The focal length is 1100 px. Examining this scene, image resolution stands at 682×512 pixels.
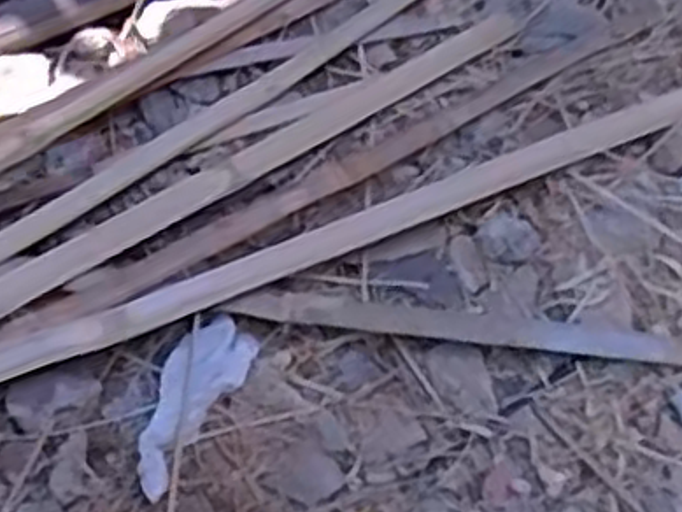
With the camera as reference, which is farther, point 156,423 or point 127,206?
point 127,206

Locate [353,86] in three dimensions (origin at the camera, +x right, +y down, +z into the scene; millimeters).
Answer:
(10, -148, 958)

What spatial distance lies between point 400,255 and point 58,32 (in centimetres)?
35.7

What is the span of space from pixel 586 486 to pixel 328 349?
0.203 metres

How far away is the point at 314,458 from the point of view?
0.789 m

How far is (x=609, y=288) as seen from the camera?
0.863 m

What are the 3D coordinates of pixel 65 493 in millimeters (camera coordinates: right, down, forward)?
(-191, 165, 755)

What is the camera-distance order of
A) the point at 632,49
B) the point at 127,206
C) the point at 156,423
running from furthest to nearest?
1. the point at 632,49
2. the point at 127,206
3. the point at 156,423

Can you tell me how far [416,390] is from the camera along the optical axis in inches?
32.41

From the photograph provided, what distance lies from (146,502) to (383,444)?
0.567ft

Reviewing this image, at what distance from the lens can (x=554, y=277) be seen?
87.2 centimetres

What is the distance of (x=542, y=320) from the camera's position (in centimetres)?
85.1

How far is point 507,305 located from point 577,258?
0.070 meters

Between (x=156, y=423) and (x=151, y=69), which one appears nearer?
(x=156, y=423)

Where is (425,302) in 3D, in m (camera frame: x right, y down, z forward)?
(0.063, 0.035, 0.864)

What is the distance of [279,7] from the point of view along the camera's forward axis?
968mm

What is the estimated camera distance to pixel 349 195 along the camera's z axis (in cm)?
88.1

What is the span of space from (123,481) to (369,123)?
0.364 m

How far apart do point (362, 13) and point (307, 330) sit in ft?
1.065

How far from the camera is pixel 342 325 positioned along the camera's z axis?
81.4 centimetres

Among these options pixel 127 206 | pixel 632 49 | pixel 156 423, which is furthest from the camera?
pixel 632 49

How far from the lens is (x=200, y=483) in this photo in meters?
0.774
